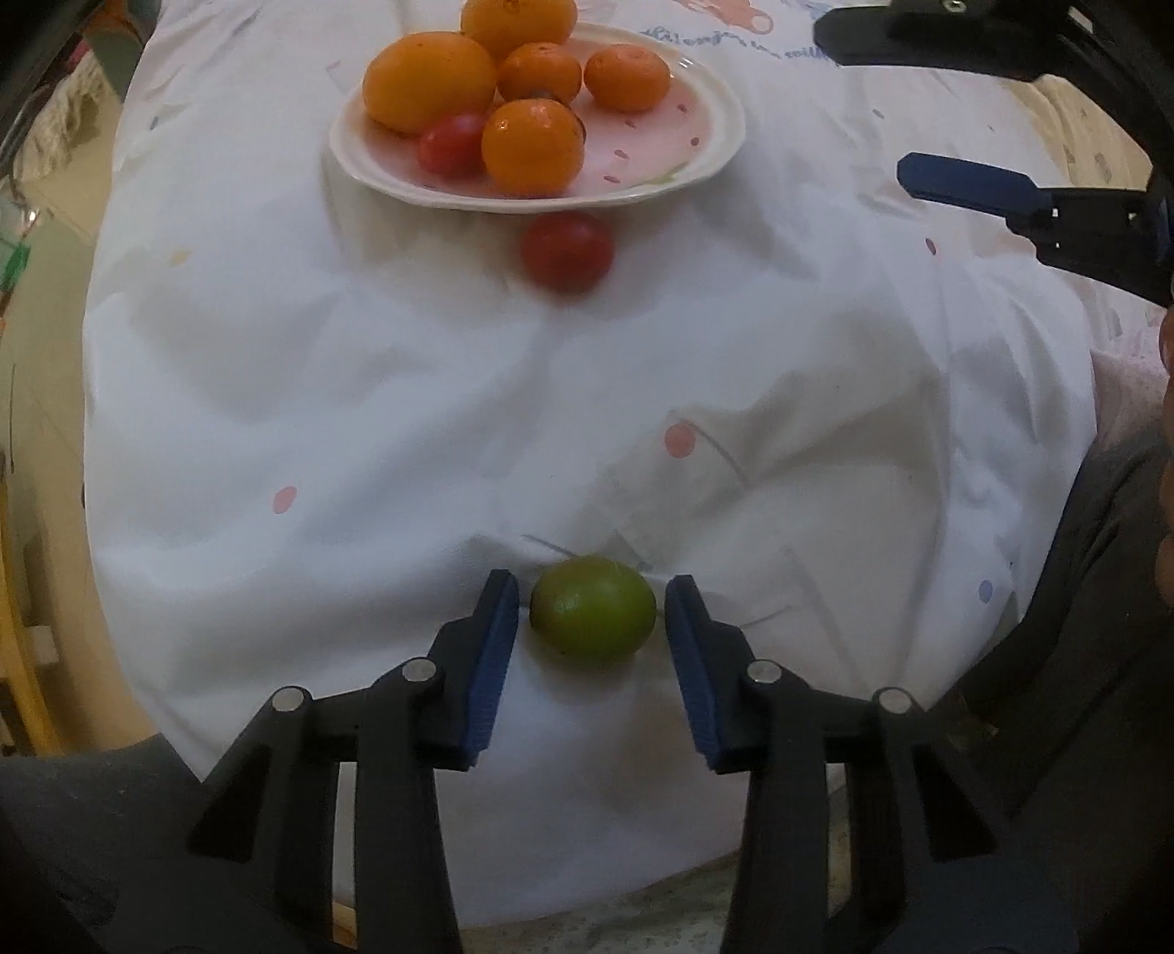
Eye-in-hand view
How far should the jaws open to grab the green fruit?
=> About 0.032m
Which of these is closer to the viewer: the green fruit or the white cartoon-print cloth?
=> The green fruit
Let me know the depth of the plate.
=> About 0.175m
